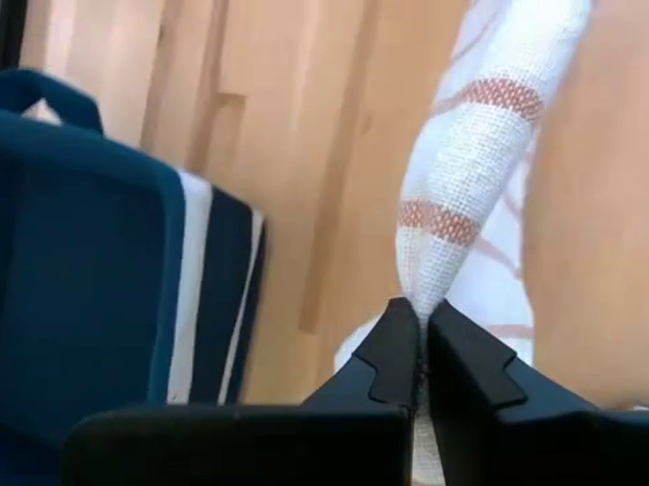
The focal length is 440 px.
distance from camera to the surface at (162, 450):
4 cm
depth excess of the surface at (353, 254) over the surface at (475, 159):
20 cm
farther one between the surface at (277, 97) and the surface at (479, 366):
the surface at (277, 97)
dist the surface at (134, 196) to the surface at (307, 208):
14 cm
camera-to-surface at (134, 196) distance:
35 cm
Distance (the surface at (479, 366), the surface at (353, 254)):
23 cm
